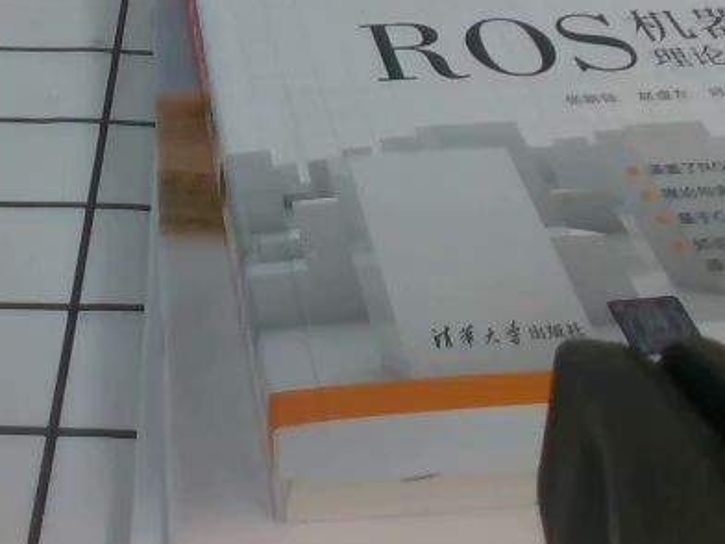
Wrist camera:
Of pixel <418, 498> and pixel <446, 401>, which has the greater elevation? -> pixel <446, 401>
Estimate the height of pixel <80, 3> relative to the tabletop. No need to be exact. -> ~0 millimetres
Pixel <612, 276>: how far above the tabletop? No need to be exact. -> ~46 millimetres
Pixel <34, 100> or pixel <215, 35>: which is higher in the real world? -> pixel <215, 35>
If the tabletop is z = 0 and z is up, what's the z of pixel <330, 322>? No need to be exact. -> ~46 millimetres
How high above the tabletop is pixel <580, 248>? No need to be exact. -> ~46 millimetres
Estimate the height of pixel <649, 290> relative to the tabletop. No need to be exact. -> ~46 millimetres
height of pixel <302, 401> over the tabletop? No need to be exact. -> ~45 millimetres
